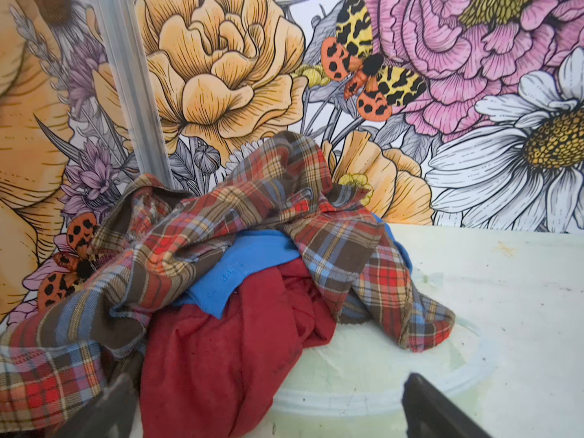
Imagine someone sliding the blue cloth at (x=261, y=250) over to the plaid shirt at (x=36, y=374). Right or left, in the image?
left

i need to know: does the plaid shirt at (x=36, y=374) go farther from the camera or closer to the camera when it's moved to the blue cloth at (x=261, y=250)?
farther

Relative to the blue cloth at (x=261, y=250), is the plaid shirt at (x=36, y=374) up or down in the image?
down

